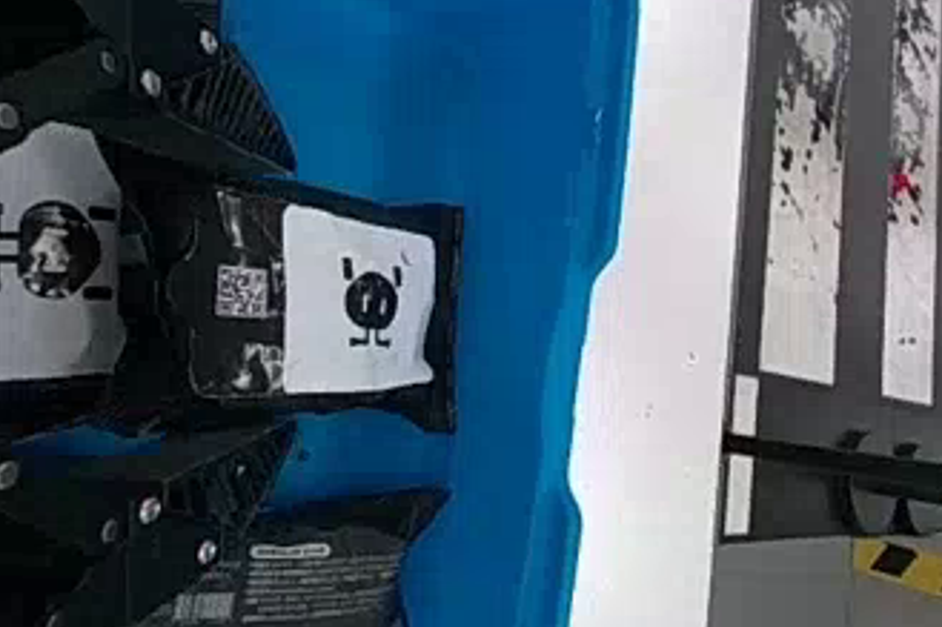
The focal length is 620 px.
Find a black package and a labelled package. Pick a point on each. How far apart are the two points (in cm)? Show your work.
Black package: at (293, 282), depth ≈ 17.6 cm
Labelled package: at (52, 193), depth ≈ 14.0 cm
Difference across the image ≈ 4.7 cm
Depth difference = 17.6 - 14.0 = 3.6 cm
Straight-line distance = √(difference across the image² + depth difference²) = √(4.7² + 3.6²) = 5.9 cm
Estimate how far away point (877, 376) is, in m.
2.084
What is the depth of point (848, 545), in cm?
192.2
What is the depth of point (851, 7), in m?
2.129
